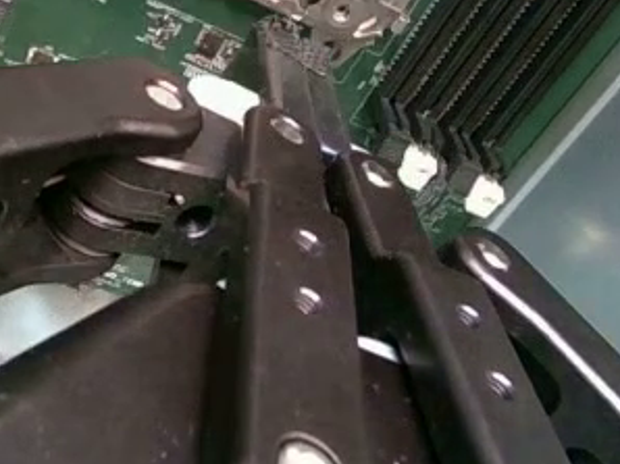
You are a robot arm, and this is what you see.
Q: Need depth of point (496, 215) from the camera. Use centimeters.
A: 22.9
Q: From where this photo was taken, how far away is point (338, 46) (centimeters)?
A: 19.4
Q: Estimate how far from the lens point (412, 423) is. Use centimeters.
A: 9.3
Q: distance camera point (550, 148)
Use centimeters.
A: 21.7
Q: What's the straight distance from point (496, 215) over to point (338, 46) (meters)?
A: 0.067
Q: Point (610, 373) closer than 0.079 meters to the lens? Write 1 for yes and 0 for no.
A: 0
